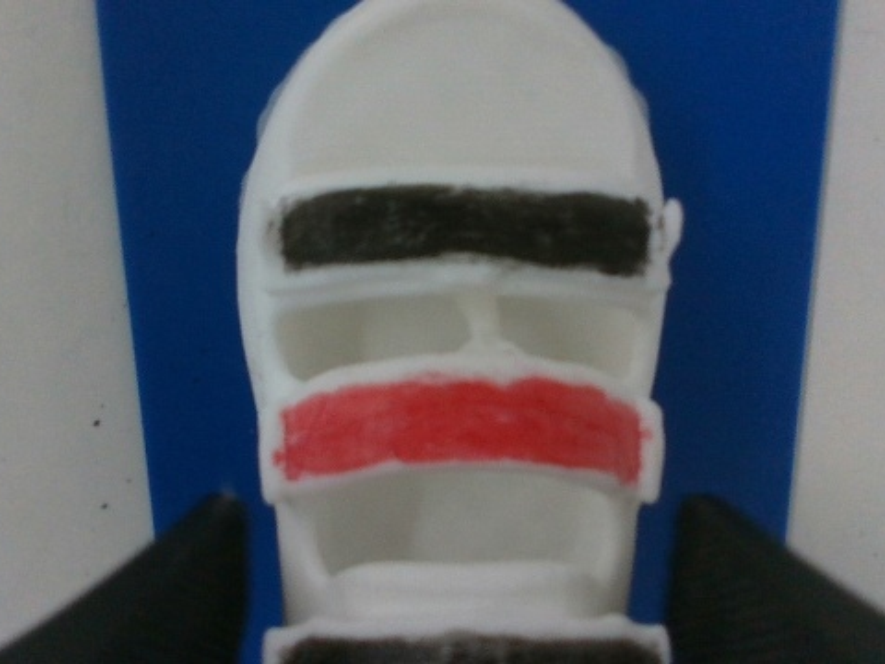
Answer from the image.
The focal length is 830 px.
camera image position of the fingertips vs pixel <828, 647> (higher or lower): higher
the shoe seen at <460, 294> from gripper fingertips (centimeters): 4.5
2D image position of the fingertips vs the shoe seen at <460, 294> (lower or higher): lower
